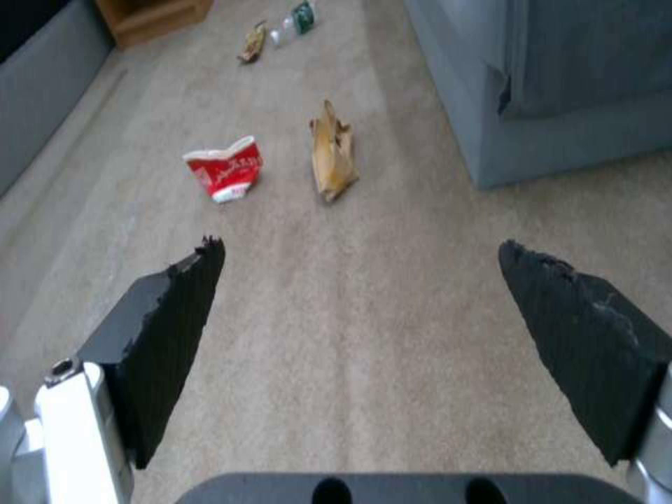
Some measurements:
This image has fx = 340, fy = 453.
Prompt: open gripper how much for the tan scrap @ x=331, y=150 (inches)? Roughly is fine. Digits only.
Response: 4

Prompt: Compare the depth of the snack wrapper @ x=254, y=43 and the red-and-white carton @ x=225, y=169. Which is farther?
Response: snack wrapper

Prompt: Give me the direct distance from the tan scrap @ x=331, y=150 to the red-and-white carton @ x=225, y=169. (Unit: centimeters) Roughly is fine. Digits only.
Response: 23

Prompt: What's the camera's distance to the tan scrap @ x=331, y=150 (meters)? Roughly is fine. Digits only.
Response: 0.65

